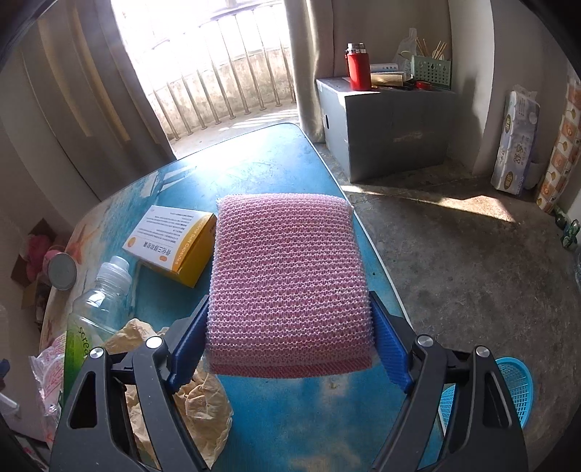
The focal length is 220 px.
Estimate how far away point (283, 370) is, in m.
0.086
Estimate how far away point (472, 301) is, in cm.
51.2
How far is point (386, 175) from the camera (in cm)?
92.2
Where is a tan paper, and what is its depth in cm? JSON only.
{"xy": [202, 403], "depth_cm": 10.1}
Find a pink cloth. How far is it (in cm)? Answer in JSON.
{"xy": [289, 312], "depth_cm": 9.1}
